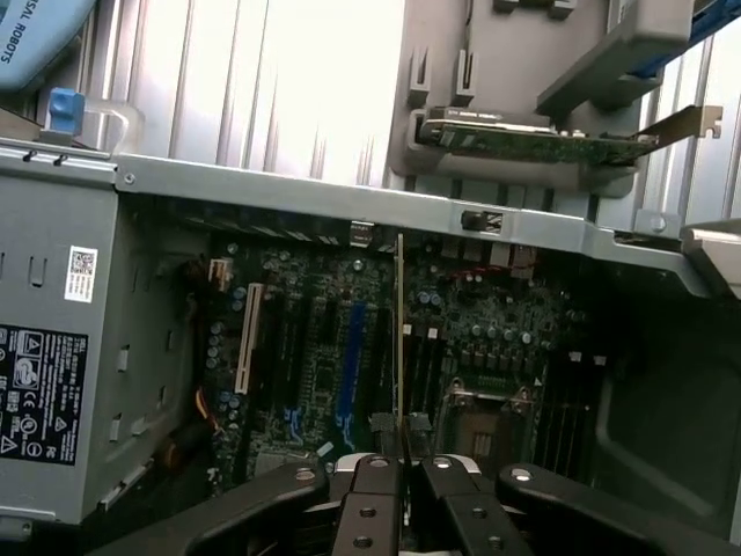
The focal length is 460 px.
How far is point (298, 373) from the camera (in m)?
0.366
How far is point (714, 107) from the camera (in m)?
0.263
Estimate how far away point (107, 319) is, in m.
0.222
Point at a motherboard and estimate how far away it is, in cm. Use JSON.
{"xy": [302, 365], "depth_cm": 36.7}
